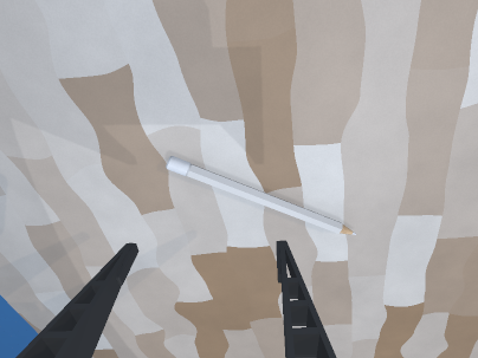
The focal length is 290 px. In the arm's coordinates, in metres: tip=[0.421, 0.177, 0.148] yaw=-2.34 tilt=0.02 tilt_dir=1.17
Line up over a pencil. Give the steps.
Pencil: at (254, 195)
Going straight down, the gripper lands at: (221, 186)
Offset right in the picture: about 0.022 m
Offset up in the picture: about -0.001 m
Picture right, in the arm's axes = (cos(yaw), sin(yaw)) = (cos(-2.34), sin(-2.34)) = (-0.696, -0.718)
Picture up, in the arm's axes = (-sin(yaw), cos(yaw)) = (0.718, -0.696)
Move = offset right * picture right + offset up * picture up = 0.022 * (-0.696, -0.718) + (-0.001) * (0.718, -0.696) = (-0.016, -0.015) m
New position = tip + move = (0.421, 0.177) + (-0.016, -0.015) = (0.405, 0.162) m
Distance to move = sqrt((-0.016)^2 + (-0.015)^2) = 0.022 m
Lined up already (within 0.02 m)? 0.022 >= 0.02, so no
